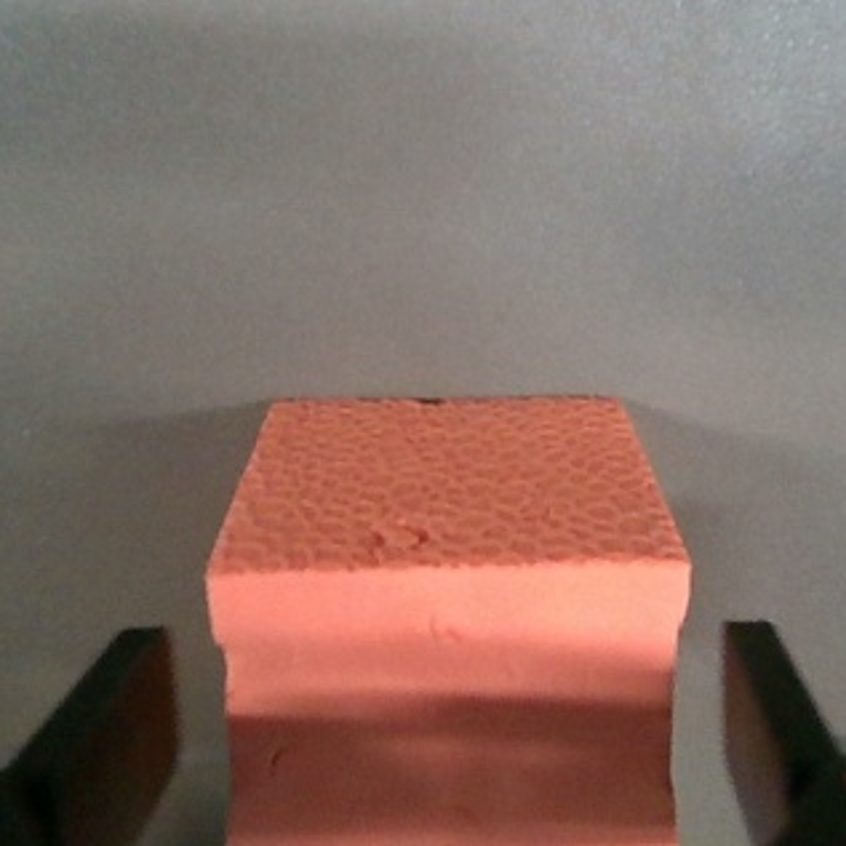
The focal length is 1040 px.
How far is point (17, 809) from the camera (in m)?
0.106
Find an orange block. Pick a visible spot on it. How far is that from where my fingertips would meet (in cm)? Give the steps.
Where the fingertips would meet: pixel (450, 649), depth ≈ 16.4 cm
Orange block: pixel (449, 583), depth ≈ 12.2 cm
Ahead = object depth − fingertip depth = 12.2 − 16.4 = -4.2 cm
Right of the fingertips ≈ 0.3 cm
Down from the fingertips ≈ -2.3 cm
Straight-line distance = √(ahead² + right² + down²) = √((-4.2)² + 0.3² + (-2.3)²) = 4.8 cm
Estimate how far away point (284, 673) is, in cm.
12.0
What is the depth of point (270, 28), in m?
0.162
